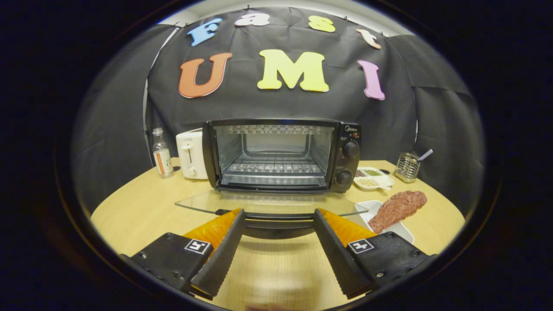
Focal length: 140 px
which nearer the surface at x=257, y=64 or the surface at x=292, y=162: the surface at x=292, y=162
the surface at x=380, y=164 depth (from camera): 54.6 centimetres
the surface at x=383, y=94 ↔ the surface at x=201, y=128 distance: 99.6 centimetres
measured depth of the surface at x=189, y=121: 57.9 centimetres
